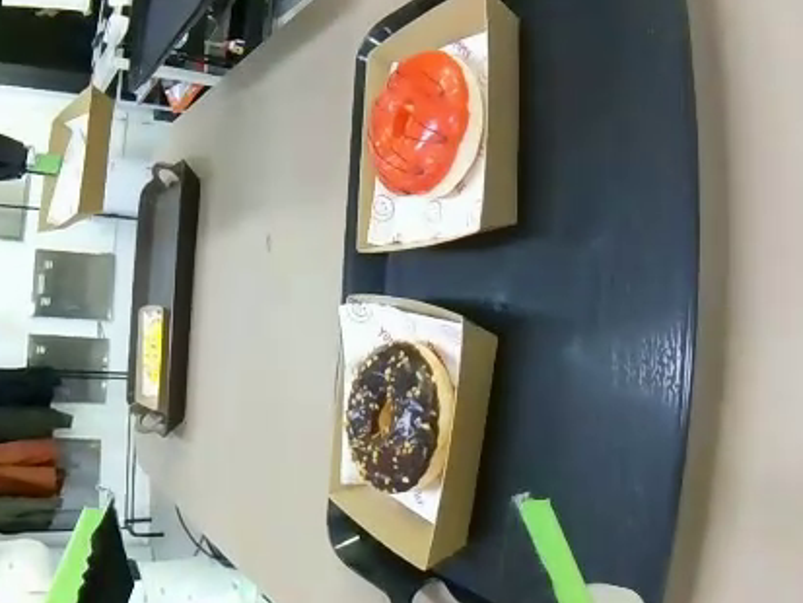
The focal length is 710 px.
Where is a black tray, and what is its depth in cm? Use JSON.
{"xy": [584, 288], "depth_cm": 33.0}
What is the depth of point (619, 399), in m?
0.305
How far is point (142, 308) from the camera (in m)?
1.060
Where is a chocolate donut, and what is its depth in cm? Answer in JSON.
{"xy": [399, 409], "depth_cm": 41.6}
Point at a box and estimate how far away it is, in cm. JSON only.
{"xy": [473, 14], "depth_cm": 36.9}
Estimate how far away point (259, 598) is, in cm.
103.5
